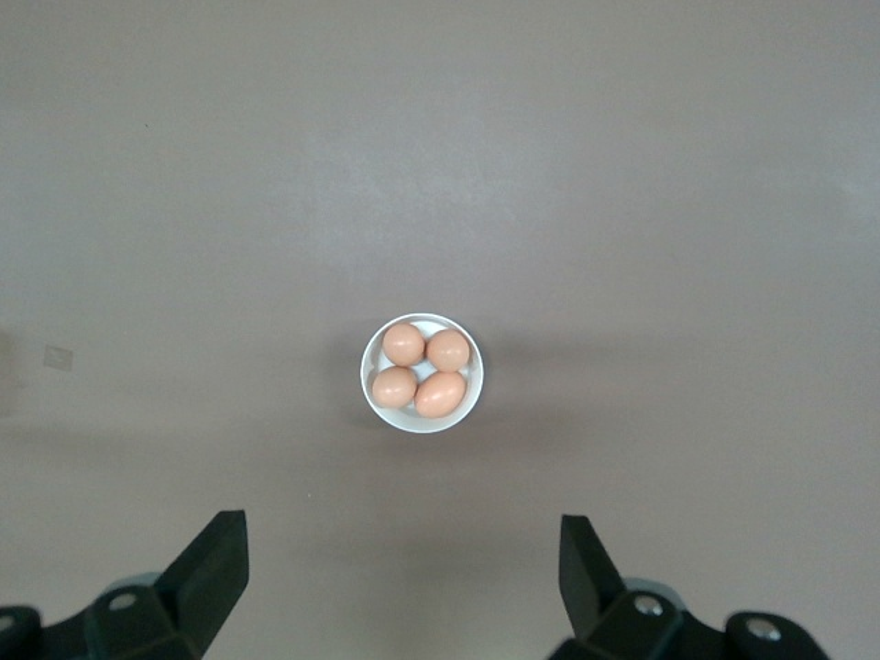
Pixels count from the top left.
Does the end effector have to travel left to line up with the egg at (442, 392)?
No.
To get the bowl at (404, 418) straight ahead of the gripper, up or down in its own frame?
Down.
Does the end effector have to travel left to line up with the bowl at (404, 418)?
Yes.
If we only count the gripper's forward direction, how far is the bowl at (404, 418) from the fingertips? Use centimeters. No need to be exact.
Approx. 36cm.
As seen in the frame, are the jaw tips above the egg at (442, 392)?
No.
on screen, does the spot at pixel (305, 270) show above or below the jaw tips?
Above.
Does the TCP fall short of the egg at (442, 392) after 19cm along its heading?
Yes.
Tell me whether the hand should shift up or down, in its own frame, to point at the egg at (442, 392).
Down.
